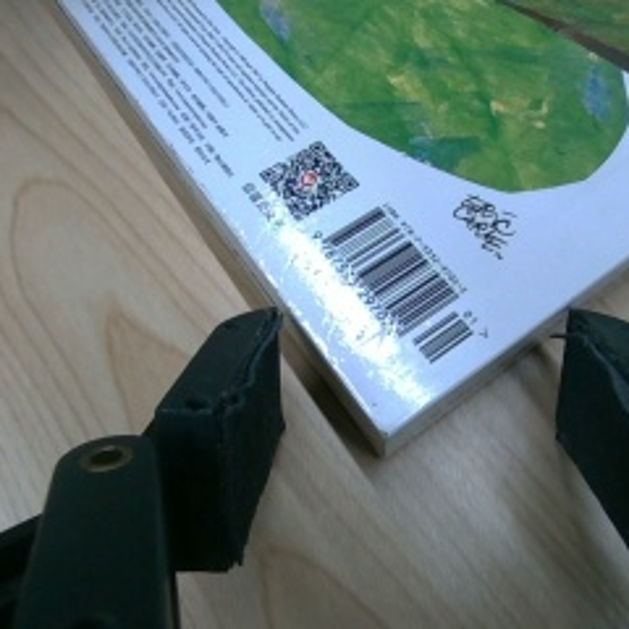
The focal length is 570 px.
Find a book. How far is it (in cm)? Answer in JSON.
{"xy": [431, 158], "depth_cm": 9.9}
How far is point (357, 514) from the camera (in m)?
0.101
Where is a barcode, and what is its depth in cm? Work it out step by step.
Position in the image: (381, 260)
Opposite edges: (363, 292), (415, 248)
Size in the image = sqrt((415 - 363)**2 + (292 - 248)**2) = 68 px
Physical size ~ 1.1 cm
Depth = focal length * physical size / size in the image = 570 * 1.1 / 68 = 9.2 cm
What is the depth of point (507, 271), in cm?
9.1
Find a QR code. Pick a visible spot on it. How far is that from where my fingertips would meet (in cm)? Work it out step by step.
Where the fingertips would meet: pixel (418, 347), depth ~ 11.2 cm
QR code: pixel (307, 179), depth ~ 9.9 cm
Ahead = object depth - fingertip depth = 9.9 - 11.2 = -1.3 cm
Right of the fingertips ~ -2.0 cm
Down from the fingertips ~ -3.0 cm
Total distance = sqrt(ahead**2 + right**2 + down**2) = sqrt((-1.3)**2 + (-2.0)**2 + (-3.0)**2) = 3.8 cm
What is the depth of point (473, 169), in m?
0.098
